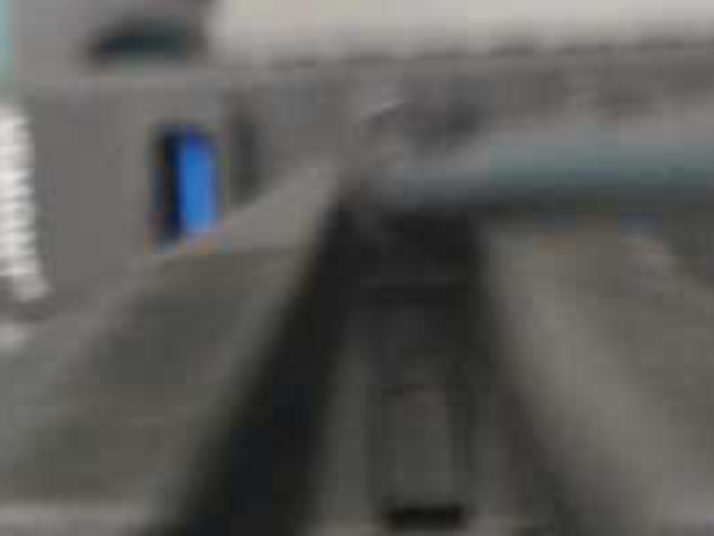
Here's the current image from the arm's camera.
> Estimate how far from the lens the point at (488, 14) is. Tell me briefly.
0.166 m, roughly.
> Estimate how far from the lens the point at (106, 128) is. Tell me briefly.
0.165 m, roughly.
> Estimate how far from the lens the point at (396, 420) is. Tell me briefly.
0.166 m, roughly.
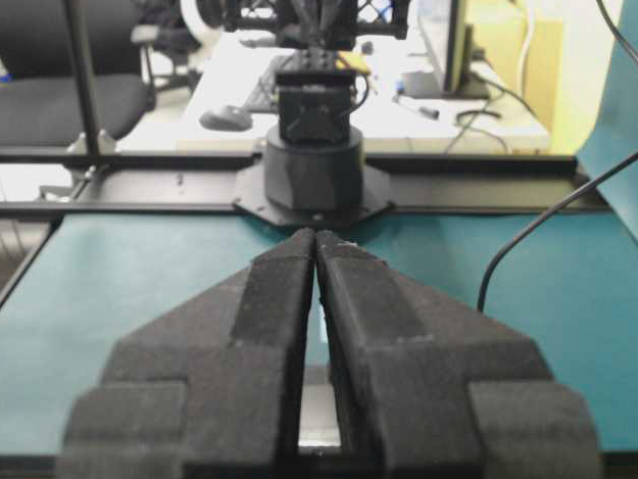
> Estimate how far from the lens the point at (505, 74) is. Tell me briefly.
1.905 m, roughly.
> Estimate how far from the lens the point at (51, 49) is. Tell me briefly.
2.048 m, roughly.
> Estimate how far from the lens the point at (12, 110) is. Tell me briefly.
1.882 m, roughly.
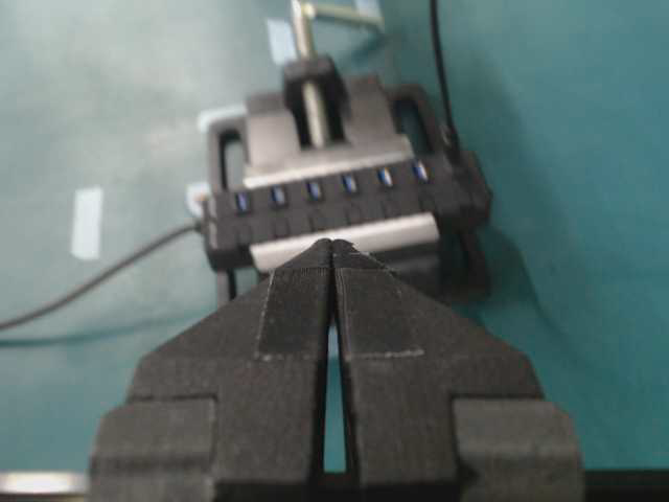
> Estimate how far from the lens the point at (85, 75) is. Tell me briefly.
0.552 m, roughly.
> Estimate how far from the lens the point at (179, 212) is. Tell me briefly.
0.462 m, roughly.
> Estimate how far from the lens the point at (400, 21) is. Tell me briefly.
0.558 m, roughly.
